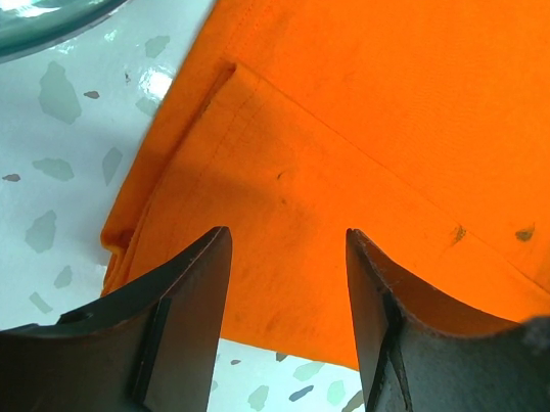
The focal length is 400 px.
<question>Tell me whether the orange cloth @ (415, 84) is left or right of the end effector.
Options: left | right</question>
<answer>right</answer>
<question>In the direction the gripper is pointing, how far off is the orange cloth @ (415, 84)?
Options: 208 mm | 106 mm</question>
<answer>106 mm</answer>
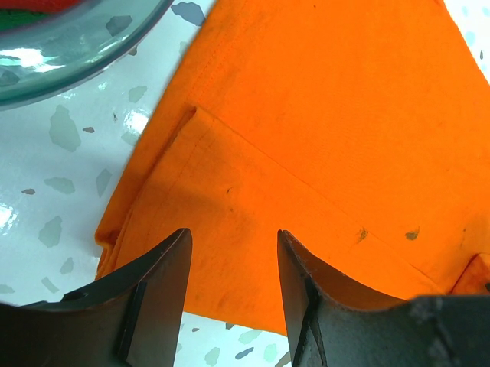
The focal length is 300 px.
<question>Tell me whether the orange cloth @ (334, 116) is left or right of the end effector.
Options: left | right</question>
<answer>right</answer>
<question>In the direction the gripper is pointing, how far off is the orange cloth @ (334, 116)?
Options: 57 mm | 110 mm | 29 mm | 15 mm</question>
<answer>110 mm</answer>
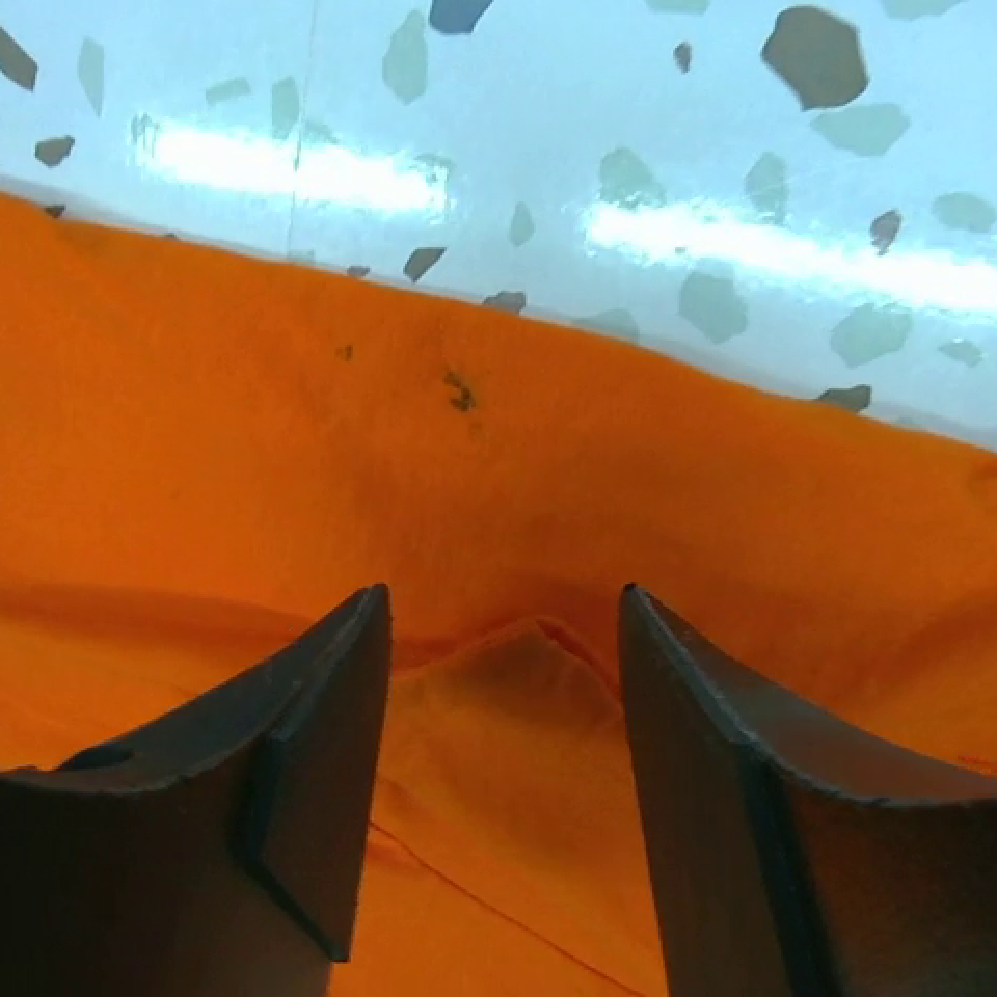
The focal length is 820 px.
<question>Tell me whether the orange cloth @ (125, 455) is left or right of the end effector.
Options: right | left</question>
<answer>left</answer>
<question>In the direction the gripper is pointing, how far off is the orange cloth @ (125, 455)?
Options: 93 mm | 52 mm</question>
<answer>52 mm</answer>
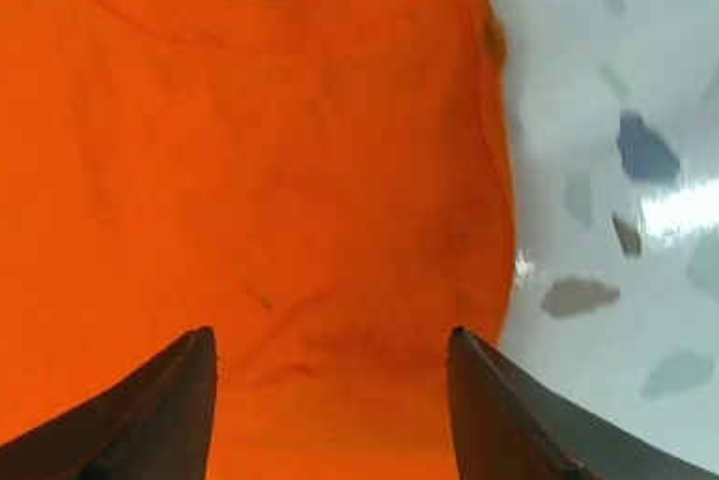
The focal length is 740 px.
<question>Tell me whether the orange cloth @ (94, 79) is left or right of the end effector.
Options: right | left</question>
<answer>left</answer>
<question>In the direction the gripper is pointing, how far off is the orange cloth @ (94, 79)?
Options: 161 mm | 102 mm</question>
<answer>102 mm</answer>
